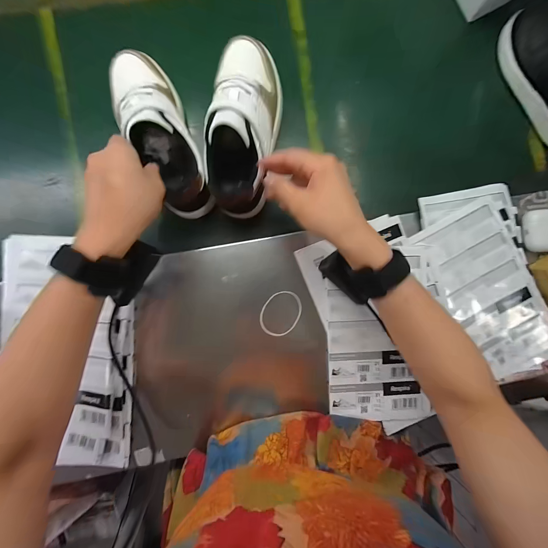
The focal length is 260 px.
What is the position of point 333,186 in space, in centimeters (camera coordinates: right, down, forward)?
(5.6, -8.2, 24.1)

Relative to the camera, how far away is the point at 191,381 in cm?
43.5

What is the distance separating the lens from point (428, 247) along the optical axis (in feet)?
1.15

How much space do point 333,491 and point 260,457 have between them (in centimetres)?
7.6

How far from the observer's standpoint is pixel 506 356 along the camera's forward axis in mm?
367

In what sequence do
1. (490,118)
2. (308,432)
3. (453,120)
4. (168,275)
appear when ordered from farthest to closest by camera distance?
1. (453,120)
2. (490,118)
3. (168,275)
4. (308,432)

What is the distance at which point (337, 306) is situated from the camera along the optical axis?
34.4 centimetres

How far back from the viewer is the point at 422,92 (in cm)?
67.4

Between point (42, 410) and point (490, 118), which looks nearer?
point (42, 410)

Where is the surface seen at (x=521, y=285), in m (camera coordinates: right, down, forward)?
(0.351, 0.016, 0.364)

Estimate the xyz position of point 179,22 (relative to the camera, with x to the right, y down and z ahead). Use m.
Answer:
(-0.135, -0.359, 0.365)

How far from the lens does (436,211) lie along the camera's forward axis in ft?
1.17

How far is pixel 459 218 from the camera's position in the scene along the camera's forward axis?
358 millimetres

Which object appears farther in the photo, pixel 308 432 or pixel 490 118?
pixel 490 118

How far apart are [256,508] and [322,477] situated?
75mm

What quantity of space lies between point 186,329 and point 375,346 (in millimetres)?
301

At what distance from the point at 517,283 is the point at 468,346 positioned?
0.20 metres

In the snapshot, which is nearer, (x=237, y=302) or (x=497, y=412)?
(x=497, y=412)

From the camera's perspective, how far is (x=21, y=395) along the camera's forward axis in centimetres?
19.4

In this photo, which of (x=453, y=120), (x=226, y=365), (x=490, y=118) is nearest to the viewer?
(x=226, y=365)

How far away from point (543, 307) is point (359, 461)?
0.34m

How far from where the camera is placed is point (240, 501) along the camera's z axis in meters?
0.21

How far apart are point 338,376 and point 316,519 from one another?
0.17 metres
